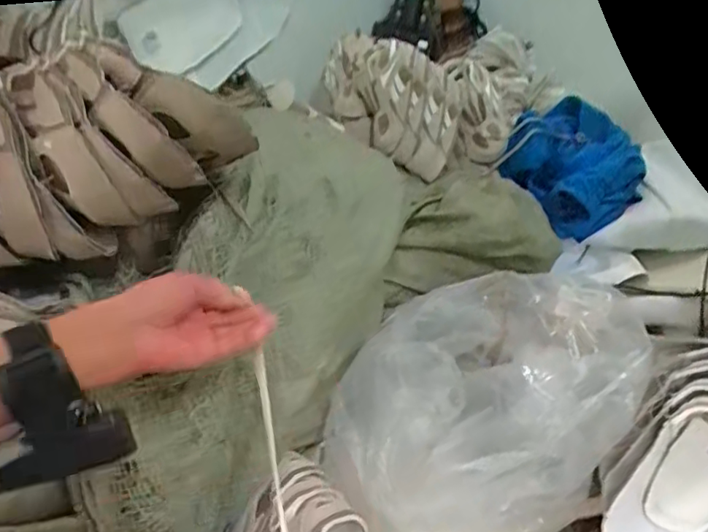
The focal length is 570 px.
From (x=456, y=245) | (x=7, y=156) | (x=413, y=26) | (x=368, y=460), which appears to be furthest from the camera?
(x=413, y=26)

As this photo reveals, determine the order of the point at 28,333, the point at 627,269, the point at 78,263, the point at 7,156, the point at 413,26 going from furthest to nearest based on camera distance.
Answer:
the point at 413,26, the point at 627,269, the point at 78,263, the point at 7,156, the point at 28,333

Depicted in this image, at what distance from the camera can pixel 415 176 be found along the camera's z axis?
1227mm

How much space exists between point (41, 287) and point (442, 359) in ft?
1.685

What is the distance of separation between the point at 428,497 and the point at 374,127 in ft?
2.664

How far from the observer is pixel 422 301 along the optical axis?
2.852ft

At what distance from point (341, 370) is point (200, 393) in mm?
233

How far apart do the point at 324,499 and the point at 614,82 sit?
4.716 feet

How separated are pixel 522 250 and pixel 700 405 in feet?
1.539

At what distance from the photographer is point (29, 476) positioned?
331 mm

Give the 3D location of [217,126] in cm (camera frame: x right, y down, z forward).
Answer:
(-14.3, -14.6, 59.3)

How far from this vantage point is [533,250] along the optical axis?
1.060m

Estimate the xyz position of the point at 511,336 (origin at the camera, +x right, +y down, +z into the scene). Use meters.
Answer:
(0.238, 0.106, 0.855)

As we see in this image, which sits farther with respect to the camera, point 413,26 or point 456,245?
point 413,26

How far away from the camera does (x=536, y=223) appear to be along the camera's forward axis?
107.8 centimetres

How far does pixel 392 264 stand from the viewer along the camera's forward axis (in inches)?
39.98

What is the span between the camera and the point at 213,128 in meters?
0.599

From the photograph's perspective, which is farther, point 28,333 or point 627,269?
point 627,269

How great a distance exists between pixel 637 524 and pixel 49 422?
0.595 m

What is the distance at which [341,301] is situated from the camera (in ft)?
2.023

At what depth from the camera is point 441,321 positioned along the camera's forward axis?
0.846 meters

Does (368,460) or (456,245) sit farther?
(456,245)

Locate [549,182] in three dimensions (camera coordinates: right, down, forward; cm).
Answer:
(41.1, -17.6, 119.2)
